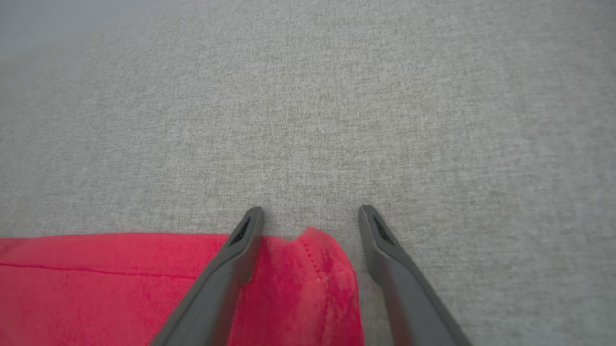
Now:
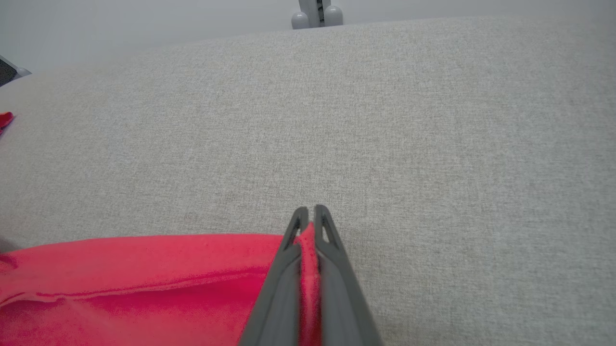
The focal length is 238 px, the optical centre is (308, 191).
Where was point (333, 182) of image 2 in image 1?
[306, 208]
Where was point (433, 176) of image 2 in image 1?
[489, 179]
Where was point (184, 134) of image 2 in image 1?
[77, 145]
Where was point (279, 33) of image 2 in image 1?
out of view
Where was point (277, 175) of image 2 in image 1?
[210, 201]
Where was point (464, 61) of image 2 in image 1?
out of view
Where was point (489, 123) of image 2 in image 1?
[566, 75]
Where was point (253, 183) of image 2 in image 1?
[171, 221]
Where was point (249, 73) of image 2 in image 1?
[173, 40]
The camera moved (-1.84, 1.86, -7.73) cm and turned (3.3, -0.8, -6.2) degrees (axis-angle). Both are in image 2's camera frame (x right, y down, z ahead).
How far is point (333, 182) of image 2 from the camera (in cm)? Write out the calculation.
Same point in image 1: (306, 208)
Lens distortion: small
Corrected for the turn = (306, 208) rotated by (-3.3, 0.8, 6.2) degrees = (307, 222)
Disparity in y = 222 - 182 = 40 px
Pixels from centre = 222 - 191 = 31 px
Depth = (focal length * move down - pixels from centre * move ahead) / disparity = (238 * 1.86 - 31 * (-7.73)) / 40 = (442.68 - (-239.63)) / 40 = 682.31 / 40 = 17.1 cm
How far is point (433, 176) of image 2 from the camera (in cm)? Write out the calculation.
Same point in image 1: (489, 179)
Lens distortion: small
Corrected for the turn = (489, 179) rotated by (-3.3, 0.8, 6.2) degrees = (494, 213)
Disparity in x = 494 - 433 = 61 px
Pixels from centre = 494 - 308 = 186 px
Depth = (focal length * move right - pixels from centre * move ahead) / disparity = (238 * (-1.84) - 186 * (-7.73)) / 61 = (-437.92 - (-1437.78)) / 61 = 999.86 / 61 = 16.4 cm
